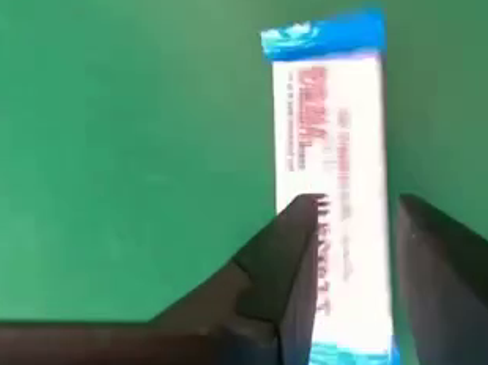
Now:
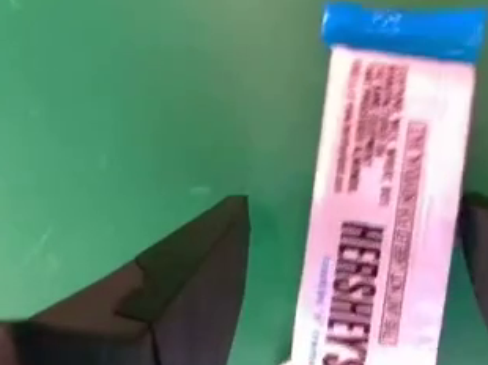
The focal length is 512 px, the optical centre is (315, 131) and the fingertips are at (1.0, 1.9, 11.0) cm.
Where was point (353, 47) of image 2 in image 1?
[288, 61]
